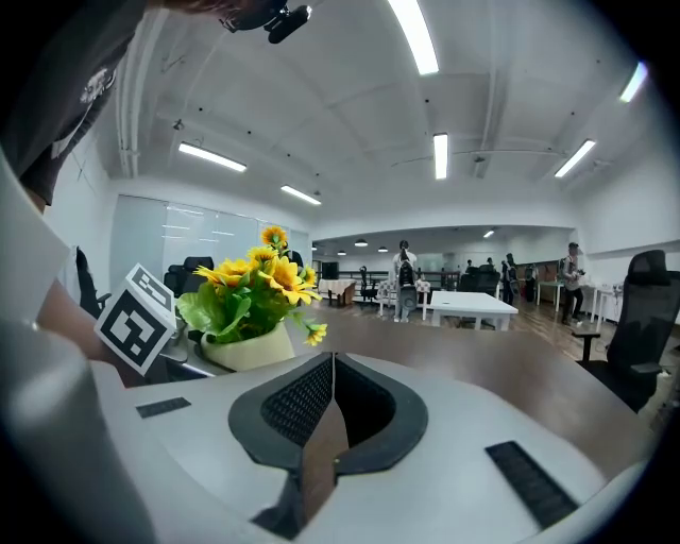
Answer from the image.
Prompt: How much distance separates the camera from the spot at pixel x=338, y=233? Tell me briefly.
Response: The spot at pixel x=338, y=233 sits 547.0 centimetres from the camera.

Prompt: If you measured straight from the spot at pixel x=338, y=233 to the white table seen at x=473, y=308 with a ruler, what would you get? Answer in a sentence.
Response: As the crow flies, the spot at pixel x=338, y=233 to the white table seen at x=473, y=308 is 494.7 centimetres.

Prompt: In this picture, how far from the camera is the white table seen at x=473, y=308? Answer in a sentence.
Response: The estimated depth of the white table seen at x=473, y=308 from the camera is 88.1 centimetres.

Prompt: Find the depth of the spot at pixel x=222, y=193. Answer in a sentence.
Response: The spot at pixel x=222, y=193 lies at roughly 318.7 centimetres from the camera.

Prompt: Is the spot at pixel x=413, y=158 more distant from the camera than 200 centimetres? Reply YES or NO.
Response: YES

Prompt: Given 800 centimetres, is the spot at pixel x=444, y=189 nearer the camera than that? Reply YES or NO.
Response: YES

